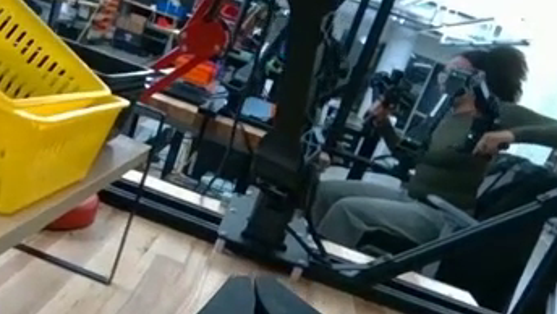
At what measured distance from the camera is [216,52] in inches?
23.39

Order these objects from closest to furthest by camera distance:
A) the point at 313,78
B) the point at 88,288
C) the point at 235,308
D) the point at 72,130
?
the point at 235,308 < the point at 72,130 < the point at 88,288 < the point at 313,78

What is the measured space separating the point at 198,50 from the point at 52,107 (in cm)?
32.9

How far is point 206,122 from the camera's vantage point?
1616 mm

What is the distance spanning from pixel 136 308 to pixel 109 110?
0.750 ft

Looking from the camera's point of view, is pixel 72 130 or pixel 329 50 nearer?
pixel 72 130

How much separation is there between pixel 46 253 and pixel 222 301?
0.482m

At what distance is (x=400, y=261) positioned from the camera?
685mm

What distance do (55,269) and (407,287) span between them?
470 mm

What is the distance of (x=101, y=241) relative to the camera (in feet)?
1.885

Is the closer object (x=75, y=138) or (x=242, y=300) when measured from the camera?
(x=242, y=300)

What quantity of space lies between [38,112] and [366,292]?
1.735 ft

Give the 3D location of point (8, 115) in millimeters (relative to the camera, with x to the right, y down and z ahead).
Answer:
(-128, -20, 238)

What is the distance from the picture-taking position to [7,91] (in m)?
0.361

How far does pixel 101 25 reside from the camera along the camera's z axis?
4.383 metres

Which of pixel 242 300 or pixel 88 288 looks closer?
pixel 242 300

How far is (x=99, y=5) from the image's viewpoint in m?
4.342

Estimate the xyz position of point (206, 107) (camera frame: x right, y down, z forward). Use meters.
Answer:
(-0.226, -0.150, 1.629)

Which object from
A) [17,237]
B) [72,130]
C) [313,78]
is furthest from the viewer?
[313,78]

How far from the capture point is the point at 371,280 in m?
0.692

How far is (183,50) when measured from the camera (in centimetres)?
59.4

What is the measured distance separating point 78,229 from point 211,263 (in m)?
0.164

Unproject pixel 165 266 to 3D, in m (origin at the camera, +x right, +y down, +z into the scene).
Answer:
(-0.128, 0.124, 0.576)
